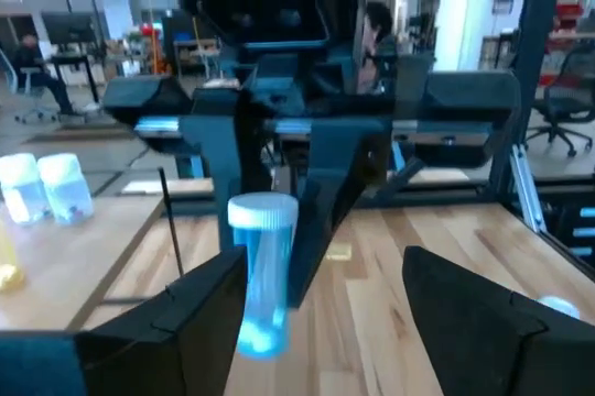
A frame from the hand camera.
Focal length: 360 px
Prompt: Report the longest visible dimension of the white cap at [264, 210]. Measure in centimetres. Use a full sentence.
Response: Judging from the image, the white cap at [264, 210] is about 2.7 cm long.

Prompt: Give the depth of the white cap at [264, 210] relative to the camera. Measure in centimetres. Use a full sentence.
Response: The white cap at [264, 210] has a depth from the camera of 13.5 cm.

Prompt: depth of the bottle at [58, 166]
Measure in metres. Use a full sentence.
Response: The bottle at [58, 166] lies at roughly 0.334 m from the camera.

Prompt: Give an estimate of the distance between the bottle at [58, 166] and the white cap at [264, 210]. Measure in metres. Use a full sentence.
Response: The white cap at [264, 210] lies at a distance from the bottle at [58, 166] of about 0.295 m.

